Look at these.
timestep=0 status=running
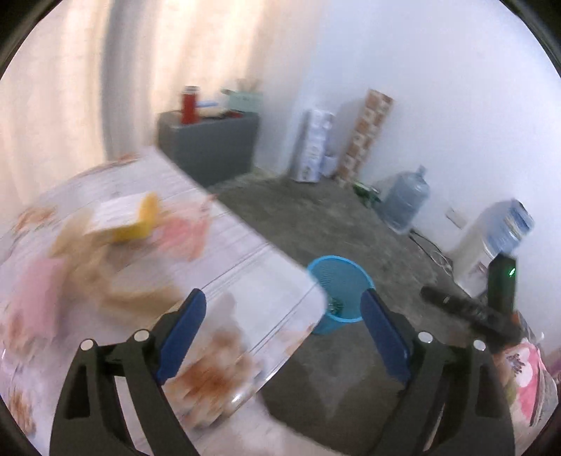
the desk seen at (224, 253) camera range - 11.8 inches
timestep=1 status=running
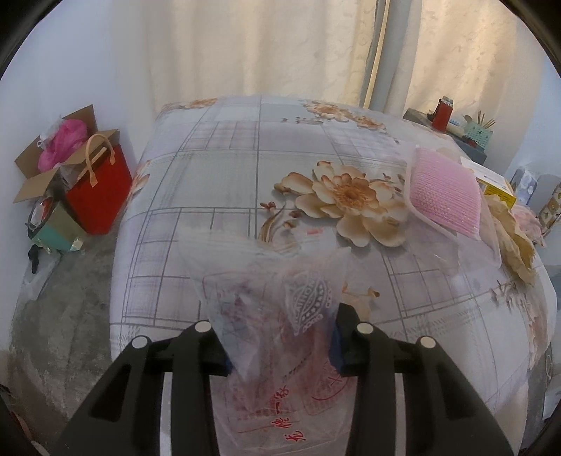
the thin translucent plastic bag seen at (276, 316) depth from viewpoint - 3.1 inches
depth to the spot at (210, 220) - 6.3 inches
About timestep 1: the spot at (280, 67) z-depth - 28.9 inches
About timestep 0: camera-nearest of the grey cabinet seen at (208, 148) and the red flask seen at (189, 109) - the red flask
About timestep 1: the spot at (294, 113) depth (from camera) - 13.3 inches
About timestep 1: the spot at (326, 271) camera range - 3.5 inches
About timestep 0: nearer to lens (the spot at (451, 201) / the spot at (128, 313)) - the spot at (128, 313)
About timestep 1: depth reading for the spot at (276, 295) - 3.2 inches
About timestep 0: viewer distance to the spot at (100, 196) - 12.2 inches
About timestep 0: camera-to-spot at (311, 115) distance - 46.1 inches
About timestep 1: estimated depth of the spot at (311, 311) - 3.2 inches
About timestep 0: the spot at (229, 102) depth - 40.3 inches
